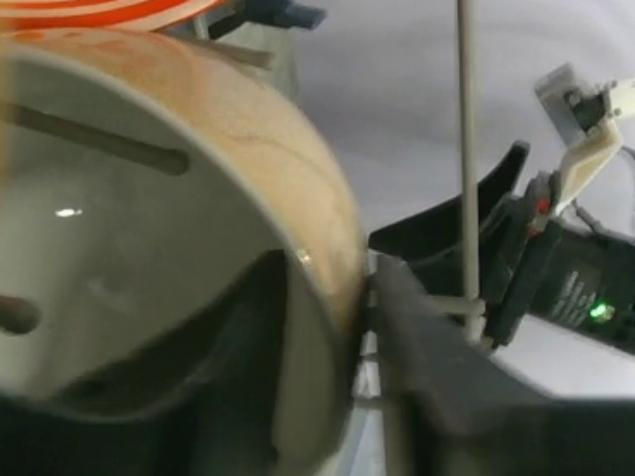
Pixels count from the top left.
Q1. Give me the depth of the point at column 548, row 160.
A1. 52 cm

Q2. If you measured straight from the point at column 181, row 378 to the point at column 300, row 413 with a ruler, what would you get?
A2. 6 cm

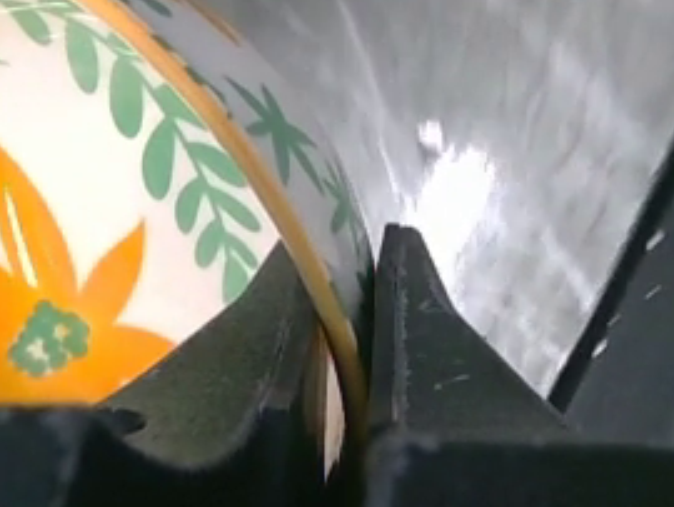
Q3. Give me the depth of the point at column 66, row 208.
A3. 17 cm

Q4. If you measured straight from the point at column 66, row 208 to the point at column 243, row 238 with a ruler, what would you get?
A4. 4 cm

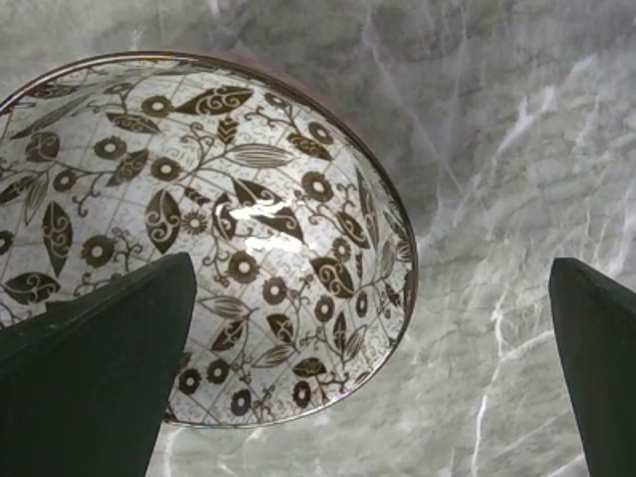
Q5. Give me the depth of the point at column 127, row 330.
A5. 12 cm

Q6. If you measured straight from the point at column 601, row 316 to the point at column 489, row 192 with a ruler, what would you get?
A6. 11 cm

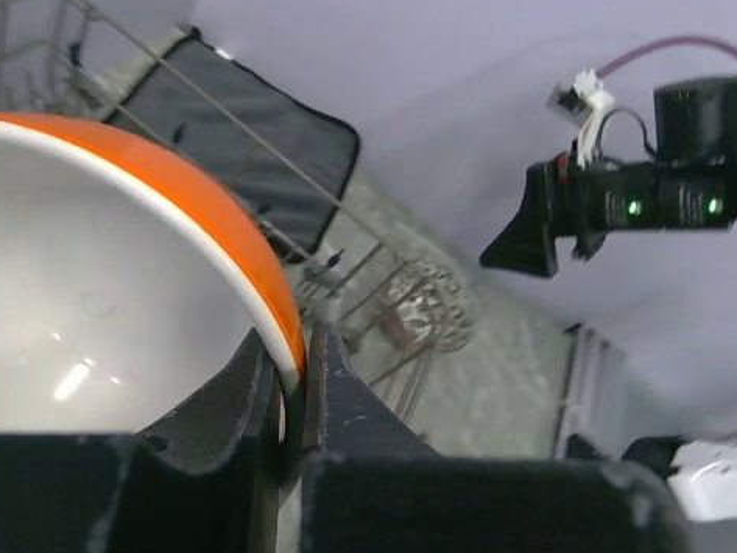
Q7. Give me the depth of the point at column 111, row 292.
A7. 16 cm

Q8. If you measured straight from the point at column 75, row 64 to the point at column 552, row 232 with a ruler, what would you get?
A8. 46 cm

